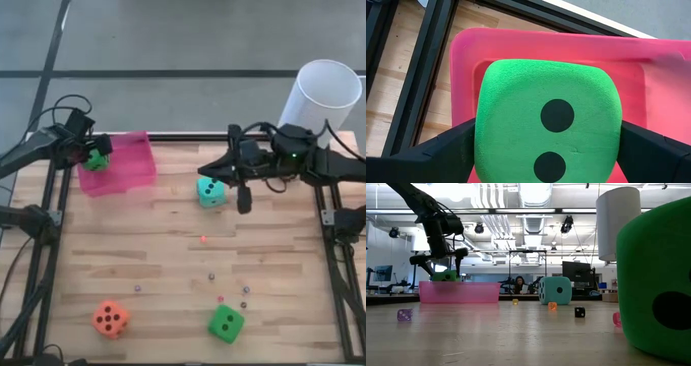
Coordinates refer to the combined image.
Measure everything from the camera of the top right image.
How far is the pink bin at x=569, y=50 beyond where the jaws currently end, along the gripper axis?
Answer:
~0.091 meters
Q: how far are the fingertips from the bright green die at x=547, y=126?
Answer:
~0.028 meters
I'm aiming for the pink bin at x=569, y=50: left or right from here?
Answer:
Right
